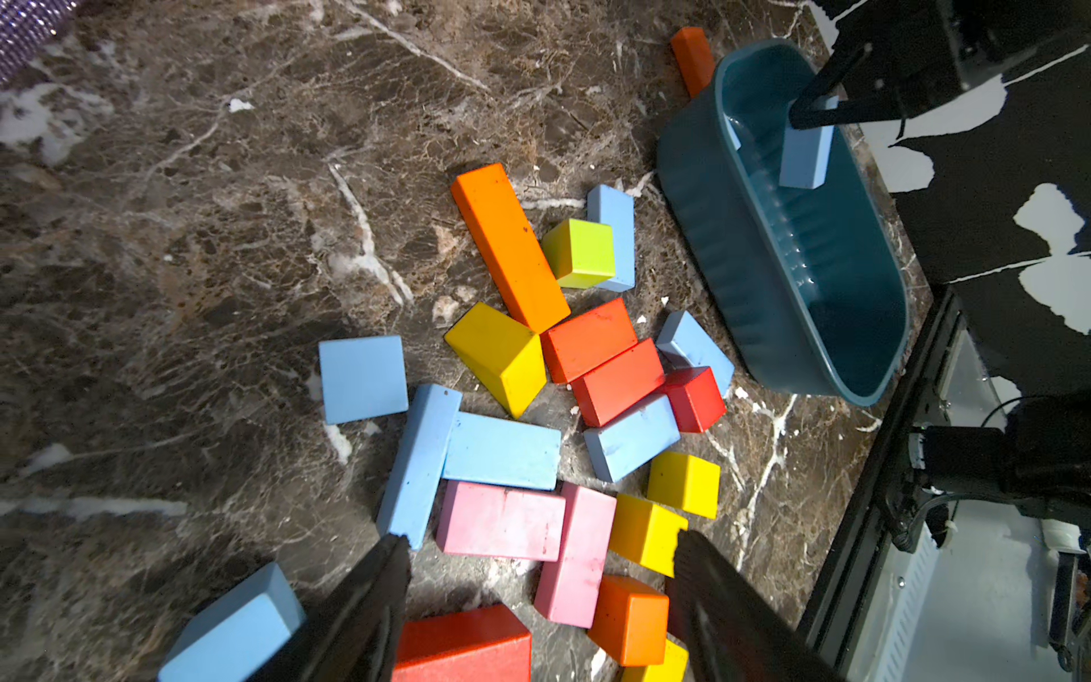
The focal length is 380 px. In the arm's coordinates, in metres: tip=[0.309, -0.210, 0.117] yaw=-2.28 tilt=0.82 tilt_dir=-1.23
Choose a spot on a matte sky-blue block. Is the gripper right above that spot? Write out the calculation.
Matte sky-blue block: pixel (498, 450)
Where the gripper would land: (438, 490)
Error right in the picture: about 0.025 m
Error up in the picture: about 0.016 m
Picture right, in the arm's axes = (cos(yaw), sin(yaw)) = (cos(-2.28), sin(-2.28)) = (-0.651, -0.759)
Picture up, in the arm's axes = (-sin(yaw), cos(yaw)) = (0.759, -0.651)
Move = error right * picture right + error up * picture up = 0.025 * (-0.651, -0.759) + 0.016 * (0.759, -0.651) = (-0.004, -0.029) m
Target = tip + move = (0.309, -0.210) + (-0.004, -0.029) = (0.305, -0.239) m
Distance to move = sqrt((-0.004)^2 + (-0.029)^2) = 0.029 m
Lined up (within 0.02 m)? 0.029 >= 0.02, so no
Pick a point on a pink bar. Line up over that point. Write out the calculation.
Pink bar: pixel (494, 522)
Where the gripper would land: (438, 490)
Error right in the picture: about 0.024 m
Error up in the picture: about -0.014 m
Picture right, in the arm's axes = (cos(yaw), sin(yaw)) = (cos(-2.28), sin(-2.28)) = (-0.651, -0.759)
Picture up, in the arm's axes = (-sin(yaw), cos(yaw)) = (0.759, -0.651)
Move = error right * picture right + error up * picture up = 0.024 * (-0.651, -0.759) + (-0.014) * (0.759, -0.651) = (-0.026, -0.009) m
Target = tip + move = (0.309, -0.210) + (-0.026, -0.009) = (0.283, -0.219) m
Distance to move = sqrt((-0.026)^2 + (-0.009)^2) = 0.028 m
Lined up before the move (within 0.02 m)? 0.028 >= 0.02, so no
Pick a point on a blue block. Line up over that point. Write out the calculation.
Blue block: pixel (365, 391)
Where the gripper would land: (438, 490)
Error right in the picture: about -0.037 m
Error up in the picture: about 0.040 m
Picture right, in the arm's axes = (cos(yaw), sin(yaw)) = (cos(-2.28), sin(-2.28)) = (-0.651, -0.759)
Picture up, in the arm's axes = (-sin(yaw), cos(yaw)) = (0.759, -0.651)
Move = error right * picture right + error up * picture up = -0.037 * (-0.651, -0.759) + 0.040 * (0.759, -0.651) = (0.054, 0.002) m
Target = tip + move = (0.309, -0.210) + (0.054, 0.002) = (0.363, -0.208) m
Distance to move = sqrt(0.054^2 + 0.002^2) = 0.054 m
Lined up before the move (within 0.02 m)? 0.054 >= 0.02, so no
